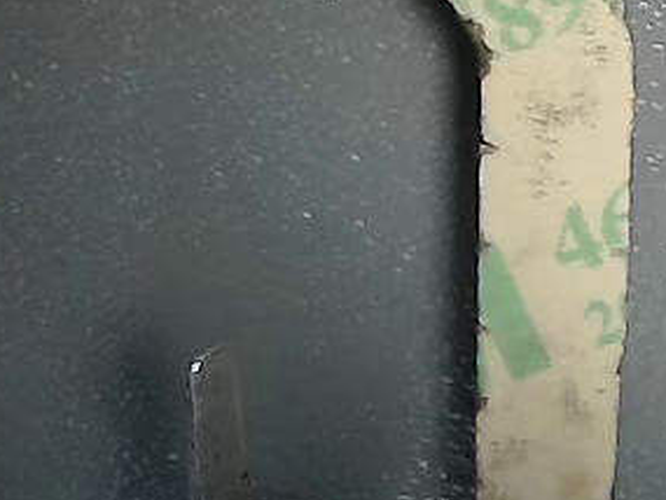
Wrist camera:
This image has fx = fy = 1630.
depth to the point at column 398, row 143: 0.12 metres
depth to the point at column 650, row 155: 0.12 metres
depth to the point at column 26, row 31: 0.11 metres
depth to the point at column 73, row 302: 0.12 metres
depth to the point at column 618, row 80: 0.11 metres
